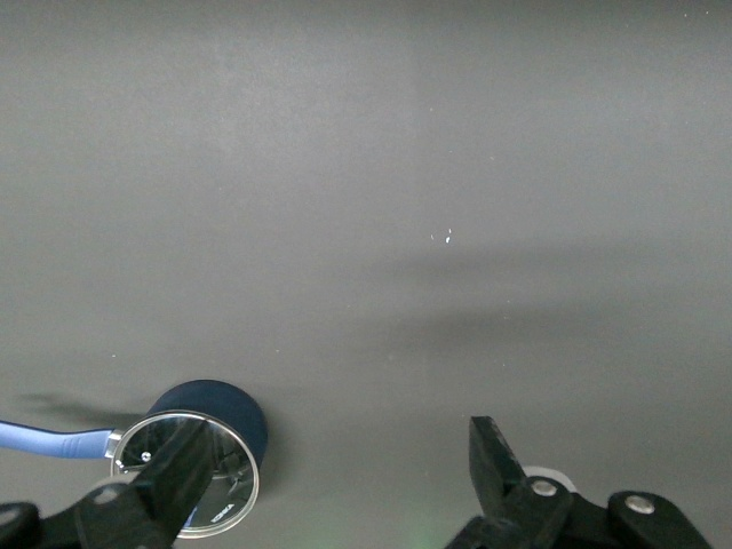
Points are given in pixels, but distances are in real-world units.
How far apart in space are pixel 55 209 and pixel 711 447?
0.902 m

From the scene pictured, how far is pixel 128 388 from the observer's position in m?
0.575

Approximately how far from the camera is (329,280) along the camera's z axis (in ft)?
1.774

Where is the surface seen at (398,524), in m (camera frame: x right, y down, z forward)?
(0.042, 0.353, 0.635)

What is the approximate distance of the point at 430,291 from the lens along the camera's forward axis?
0.545 metres

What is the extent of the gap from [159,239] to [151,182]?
0.067 meters

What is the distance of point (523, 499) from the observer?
0.102 m

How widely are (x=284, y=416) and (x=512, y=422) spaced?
0.307 m

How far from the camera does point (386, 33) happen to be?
47.0cm

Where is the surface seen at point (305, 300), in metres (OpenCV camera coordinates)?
(-0.078, 0.026, 0.547)

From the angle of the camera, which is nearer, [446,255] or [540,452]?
[446,255]

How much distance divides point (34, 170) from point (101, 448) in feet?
1.080

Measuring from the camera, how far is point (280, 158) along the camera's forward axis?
1.647 ft

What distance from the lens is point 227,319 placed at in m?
0.552

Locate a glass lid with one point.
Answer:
(231, 483)

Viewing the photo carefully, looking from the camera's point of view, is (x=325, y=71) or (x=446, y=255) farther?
(x=446, y=255)

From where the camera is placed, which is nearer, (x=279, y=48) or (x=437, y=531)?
(x=279, y=48)

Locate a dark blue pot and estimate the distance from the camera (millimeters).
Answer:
(223, 406), 531 millimeters

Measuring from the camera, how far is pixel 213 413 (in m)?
0.511

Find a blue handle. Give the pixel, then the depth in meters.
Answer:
(46, 440), 0.487 meters
